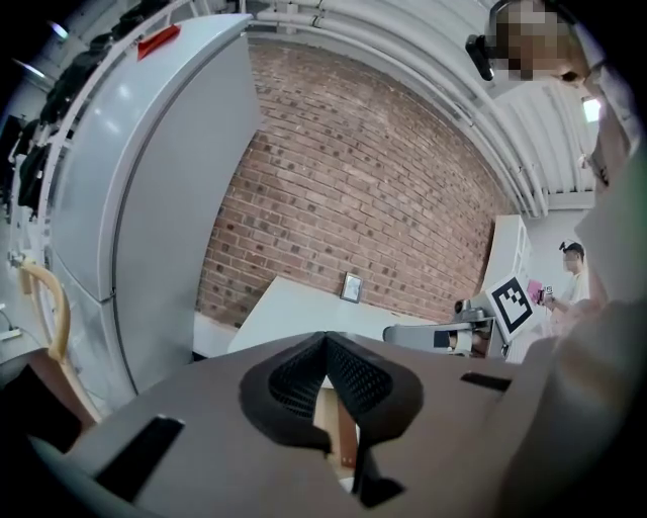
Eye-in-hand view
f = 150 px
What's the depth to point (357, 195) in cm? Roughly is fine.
Around 82 centimeters.
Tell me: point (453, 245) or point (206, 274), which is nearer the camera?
Point (206, 274) is nearer the lens.
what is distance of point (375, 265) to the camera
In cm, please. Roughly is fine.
The camera is 89 centimeters from point (375, 265).
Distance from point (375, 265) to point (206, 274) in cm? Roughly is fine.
Just about 98 centimeters.
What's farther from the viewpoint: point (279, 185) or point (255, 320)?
Point (279, 185), I'd say.
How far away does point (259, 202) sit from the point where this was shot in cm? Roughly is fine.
The depth is 74 centimeters.
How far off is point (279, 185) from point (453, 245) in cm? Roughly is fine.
Close to 131 centimeters.
